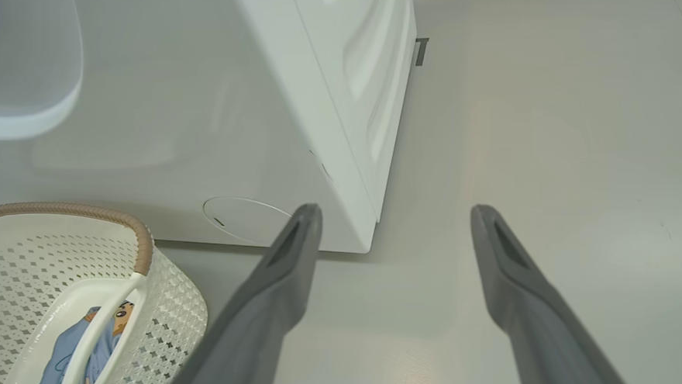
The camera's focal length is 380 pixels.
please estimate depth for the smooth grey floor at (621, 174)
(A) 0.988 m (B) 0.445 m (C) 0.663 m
(B)
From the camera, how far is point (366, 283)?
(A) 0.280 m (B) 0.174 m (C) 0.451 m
(C)
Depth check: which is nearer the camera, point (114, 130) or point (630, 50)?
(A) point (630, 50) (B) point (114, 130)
(B)
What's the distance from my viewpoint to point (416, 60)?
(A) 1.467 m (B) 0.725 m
(B)
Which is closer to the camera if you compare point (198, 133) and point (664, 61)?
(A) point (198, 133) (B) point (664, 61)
(A)
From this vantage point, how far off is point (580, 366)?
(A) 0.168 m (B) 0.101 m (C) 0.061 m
(C)
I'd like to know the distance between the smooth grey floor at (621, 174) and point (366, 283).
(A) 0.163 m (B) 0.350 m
(B)
